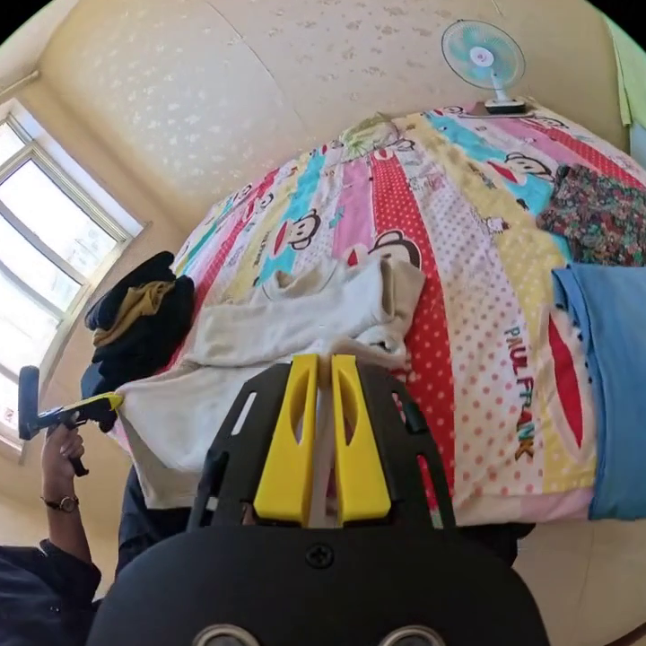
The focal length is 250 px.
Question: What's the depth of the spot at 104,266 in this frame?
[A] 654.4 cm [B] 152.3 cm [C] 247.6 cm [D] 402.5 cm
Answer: B

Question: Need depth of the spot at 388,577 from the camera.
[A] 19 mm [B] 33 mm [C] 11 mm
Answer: B

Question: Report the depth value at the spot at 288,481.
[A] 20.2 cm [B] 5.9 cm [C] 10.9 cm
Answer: B

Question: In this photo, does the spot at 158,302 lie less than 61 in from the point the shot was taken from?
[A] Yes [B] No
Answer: A

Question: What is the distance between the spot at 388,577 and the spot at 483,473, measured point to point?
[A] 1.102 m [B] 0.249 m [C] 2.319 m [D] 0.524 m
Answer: B

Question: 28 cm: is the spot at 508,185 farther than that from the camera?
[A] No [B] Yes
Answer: B

